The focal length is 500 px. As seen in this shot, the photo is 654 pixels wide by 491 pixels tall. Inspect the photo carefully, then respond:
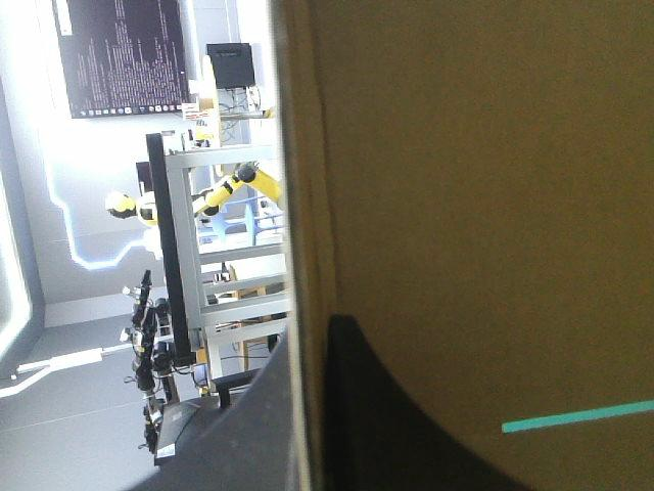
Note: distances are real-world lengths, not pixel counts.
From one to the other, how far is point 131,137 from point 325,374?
451.6 centimetres

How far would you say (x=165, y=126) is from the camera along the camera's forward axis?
14.124 feet

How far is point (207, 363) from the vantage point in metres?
1.581

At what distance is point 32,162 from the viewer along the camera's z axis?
4197 mm

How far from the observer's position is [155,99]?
13.844 feet

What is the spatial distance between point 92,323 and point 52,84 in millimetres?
2072

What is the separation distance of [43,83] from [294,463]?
4697mm

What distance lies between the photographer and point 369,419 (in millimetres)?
75

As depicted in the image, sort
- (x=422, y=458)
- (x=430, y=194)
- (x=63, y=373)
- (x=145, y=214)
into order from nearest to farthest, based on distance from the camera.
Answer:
(x=422, y=458)
(x=430, y=194)
(x=145, y=214)
(x=63, y=373)

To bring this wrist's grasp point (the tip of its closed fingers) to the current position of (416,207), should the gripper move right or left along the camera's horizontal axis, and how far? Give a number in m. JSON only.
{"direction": "right", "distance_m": 0.027}

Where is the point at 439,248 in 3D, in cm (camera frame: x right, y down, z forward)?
(3.6, 0.9, 15.6)

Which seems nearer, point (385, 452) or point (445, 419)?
point (385, 452)

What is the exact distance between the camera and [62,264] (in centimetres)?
446.4

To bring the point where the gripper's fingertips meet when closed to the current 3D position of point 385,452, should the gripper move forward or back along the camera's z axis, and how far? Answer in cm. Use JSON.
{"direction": "back", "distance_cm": 5.4}

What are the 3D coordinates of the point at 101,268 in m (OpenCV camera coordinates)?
(-1.971, 0.430, 4.533)

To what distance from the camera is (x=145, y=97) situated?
4201mm

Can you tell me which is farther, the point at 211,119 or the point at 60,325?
the point at 60,325

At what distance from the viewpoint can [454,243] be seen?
0.157 m

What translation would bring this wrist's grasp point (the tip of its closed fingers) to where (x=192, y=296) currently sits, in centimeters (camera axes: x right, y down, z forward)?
(-39.5, 19.7, 140.7)

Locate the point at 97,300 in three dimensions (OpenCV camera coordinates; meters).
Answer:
(-2.027, 0.719, 4.581)

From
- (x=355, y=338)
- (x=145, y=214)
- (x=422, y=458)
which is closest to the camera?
(x=422, y=458)

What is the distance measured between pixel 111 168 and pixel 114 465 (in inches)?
93.66

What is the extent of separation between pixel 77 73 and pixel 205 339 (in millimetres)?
3333

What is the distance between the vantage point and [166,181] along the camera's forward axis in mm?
1420

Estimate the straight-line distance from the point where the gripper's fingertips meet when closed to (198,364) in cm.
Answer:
164.3

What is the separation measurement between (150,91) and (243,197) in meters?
1.337
